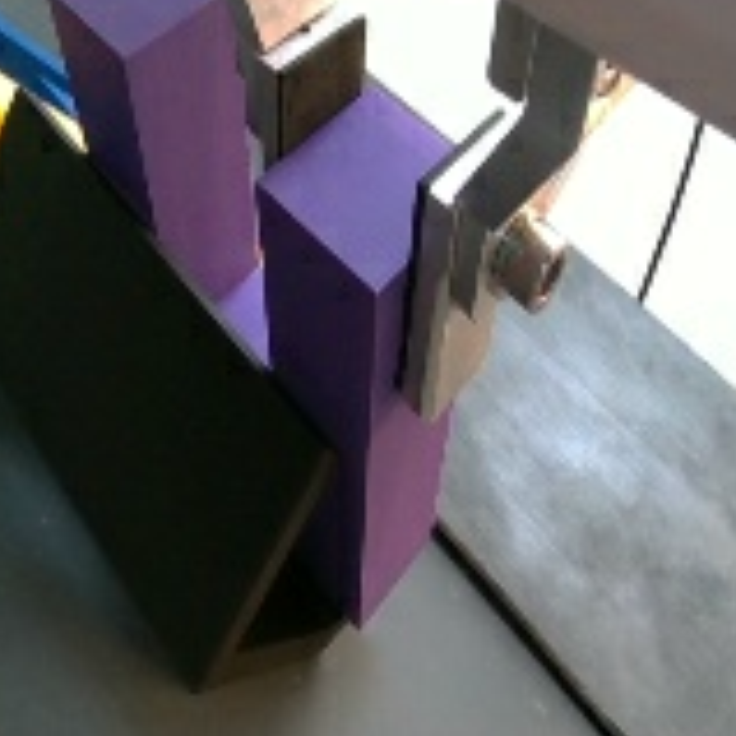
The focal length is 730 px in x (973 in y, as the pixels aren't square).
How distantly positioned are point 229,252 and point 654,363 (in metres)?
0.328

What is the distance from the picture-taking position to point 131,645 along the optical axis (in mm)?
144

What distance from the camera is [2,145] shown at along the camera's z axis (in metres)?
0.189

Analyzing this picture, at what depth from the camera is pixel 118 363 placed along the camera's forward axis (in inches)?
6.50

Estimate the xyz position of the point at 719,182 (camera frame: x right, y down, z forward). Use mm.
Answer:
(265, -104, 574)

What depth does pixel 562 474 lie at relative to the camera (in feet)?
1.300

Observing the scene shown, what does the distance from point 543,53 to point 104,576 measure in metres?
0.118

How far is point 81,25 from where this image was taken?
0.155 meters

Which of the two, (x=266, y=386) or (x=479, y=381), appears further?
(x=479, y=381)

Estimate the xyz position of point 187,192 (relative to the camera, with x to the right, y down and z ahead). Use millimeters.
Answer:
(-44, -32, 177)

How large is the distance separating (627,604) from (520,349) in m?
0.130

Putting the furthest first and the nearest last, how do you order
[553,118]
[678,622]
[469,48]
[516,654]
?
[469,48], [678,622], [516,654], [553,118]

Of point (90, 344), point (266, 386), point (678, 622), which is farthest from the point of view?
point (678, 622)

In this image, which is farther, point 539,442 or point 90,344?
point 539,442

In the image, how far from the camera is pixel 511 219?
0.365 feet

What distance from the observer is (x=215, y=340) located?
15.4 centimetres

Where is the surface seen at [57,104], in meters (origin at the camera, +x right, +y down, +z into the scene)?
(-0.147, -0.094, 0.343)

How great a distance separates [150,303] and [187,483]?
0.033 meters

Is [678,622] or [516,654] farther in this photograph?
[678,622]

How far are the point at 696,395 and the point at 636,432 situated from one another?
0.050 m

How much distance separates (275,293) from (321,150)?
2.2 centimetres

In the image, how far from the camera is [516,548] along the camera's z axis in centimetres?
36.8

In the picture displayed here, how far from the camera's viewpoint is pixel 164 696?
0.458 ft
